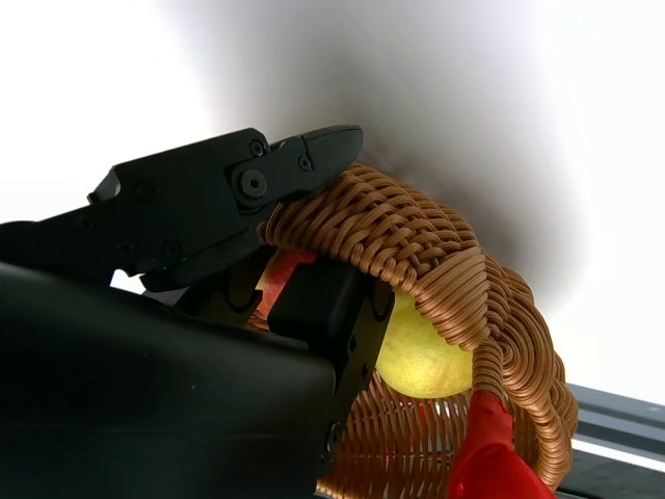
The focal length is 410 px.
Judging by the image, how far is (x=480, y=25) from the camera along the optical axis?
12.9 cm

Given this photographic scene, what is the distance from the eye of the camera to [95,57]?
174mm

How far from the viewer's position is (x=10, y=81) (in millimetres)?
198

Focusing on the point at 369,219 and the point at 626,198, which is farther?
the point at 626,198

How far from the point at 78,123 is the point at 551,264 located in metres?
0.248

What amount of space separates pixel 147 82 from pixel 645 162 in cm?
20.4

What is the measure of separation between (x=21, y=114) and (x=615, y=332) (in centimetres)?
34.2

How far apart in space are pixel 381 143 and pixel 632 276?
5.32 inches

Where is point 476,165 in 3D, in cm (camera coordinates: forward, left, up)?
(16.8, -5.8, 3.6)

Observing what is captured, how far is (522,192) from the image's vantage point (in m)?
0.172

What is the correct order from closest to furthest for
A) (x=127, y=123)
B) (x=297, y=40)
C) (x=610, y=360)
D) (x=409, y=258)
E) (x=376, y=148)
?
(x=409, y=258) < (x=297, y=40) < (x=376, y=148) < (x=127, y=123) < (x=610, y=360)

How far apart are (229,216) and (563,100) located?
12.4cm

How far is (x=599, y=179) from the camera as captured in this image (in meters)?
0.159

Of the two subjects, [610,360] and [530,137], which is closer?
[530,137]

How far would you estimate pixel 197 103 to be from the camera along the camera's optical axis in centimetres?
18.0

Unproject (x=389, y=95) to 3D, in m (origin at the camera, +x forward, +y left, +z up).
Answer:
(0.155, -0.020, 0.059)

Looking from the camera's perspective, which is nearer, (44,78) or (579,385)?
(44,78)

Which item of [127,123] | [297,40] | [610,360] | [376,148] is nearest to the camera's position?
[297,40]

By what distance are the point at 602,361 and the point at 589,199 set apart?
0.133m

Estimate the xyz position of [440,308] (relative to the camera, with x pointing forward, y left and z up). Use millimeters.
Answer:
(124, -31, -17)

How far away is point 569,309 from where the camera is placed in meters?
0.219

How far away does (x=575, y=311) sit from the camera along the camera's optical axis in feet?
0.719

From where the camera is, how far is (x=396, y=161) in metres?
0.176
